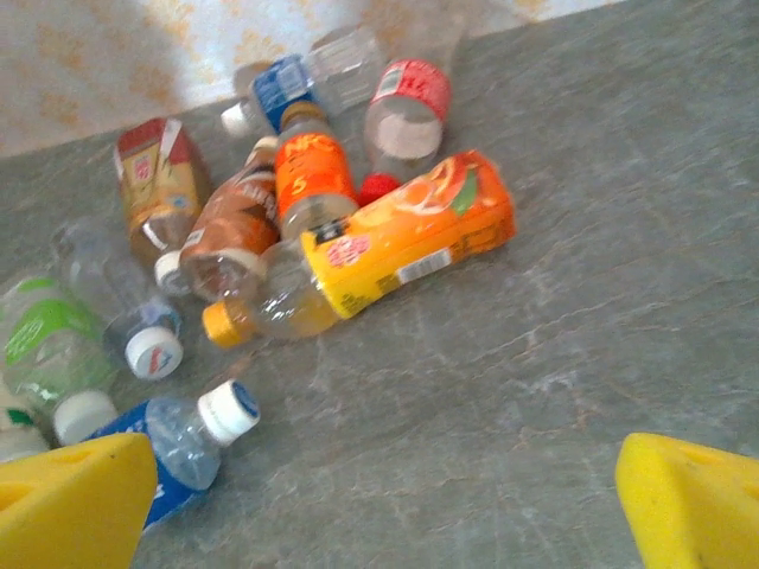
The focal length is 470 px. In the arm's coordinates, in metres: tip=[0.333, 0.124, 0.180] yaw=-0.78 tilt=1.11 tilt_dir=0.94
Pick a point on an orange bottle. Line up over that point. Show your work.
Orange bottle: at (452, 213)
Spot straight below the gripper: (489, 549)
Gap right in the picture ≈ 0.009 m, after correcting for the viewing angle (in raw pixels, the point is left of the landing spot)
Gap up in the picture ≈ 0.165 m
Picture right, in the arm's axes = (cos(yaw), sin(yaw)) = (cos(-0.78), sin(-0.78)) = (0.711, -0.703)
Picture up, in the arm's axes = (-sin(yaw), cos(yaw)) = (0.703, 0.711)
Move = gap right * picture right + gap up * picture up = 0.009 * (0.711, -0.703) + 0.165 * (0.703, 0.711) = (0.122, 0.111) m
New position = tip + move = (0.333, 0.124) + (0.122, 0.111) = (0.455, 0.235) m
Length of the move = sqrt(0.122^2 + 0.111^2) = 0.165 m
Lined up already (within 0.02 m)? 0.165 >= 0.02, so no
